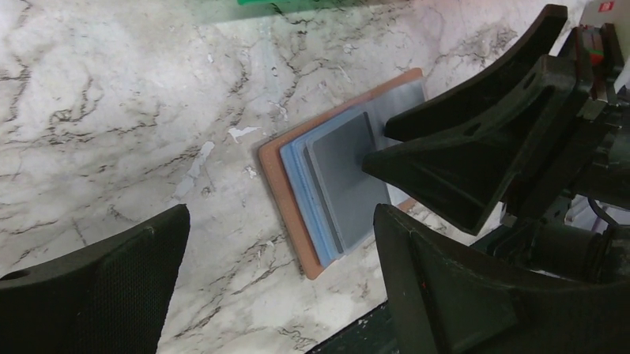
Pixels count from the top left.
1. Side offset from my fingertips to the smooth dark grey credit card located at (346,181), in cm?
Right 4.2 centimetres.
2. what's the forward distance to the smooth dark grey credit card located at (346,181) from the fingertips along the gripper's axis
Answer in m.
0.065 metres.
